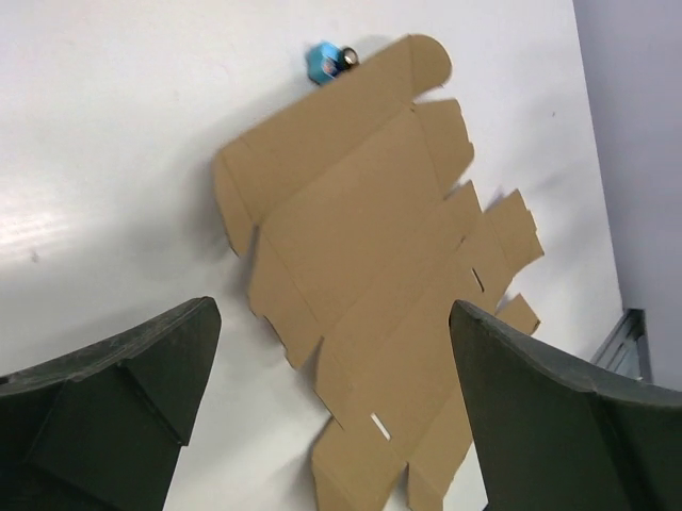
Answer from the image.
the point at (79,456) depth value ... 0.073 m
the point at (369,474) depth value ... 0.307 m
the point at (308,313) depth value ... 0.270 m
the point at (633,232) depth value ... 0.691 m
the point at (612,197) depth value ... 0.695 m
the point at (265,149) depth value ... 0.227 m
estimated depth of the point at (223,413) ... 0.236 m
